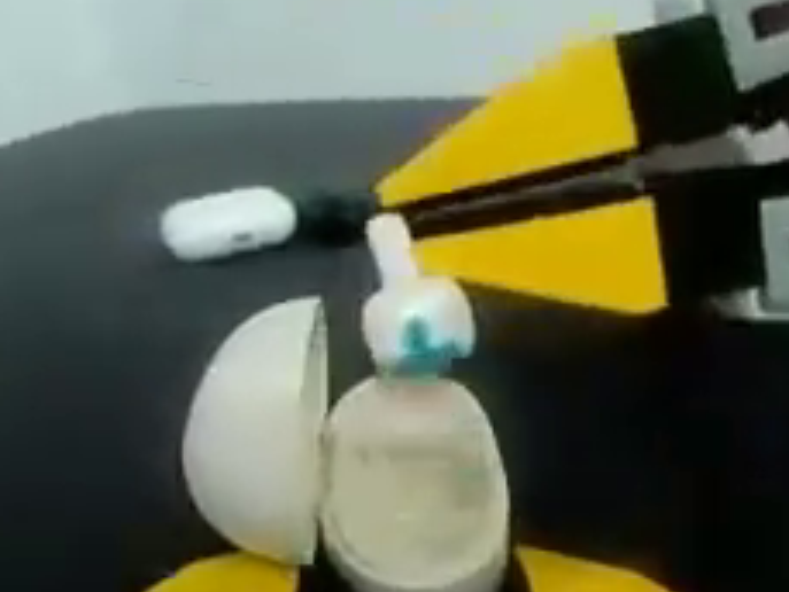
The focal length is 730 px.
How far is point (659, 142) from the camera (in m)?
0.127
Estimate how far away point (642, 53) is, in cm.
12.5
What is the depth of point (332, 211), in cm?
31.7
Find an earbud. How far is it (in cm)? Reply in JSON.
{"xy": [422, 332], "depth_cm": 12.5}
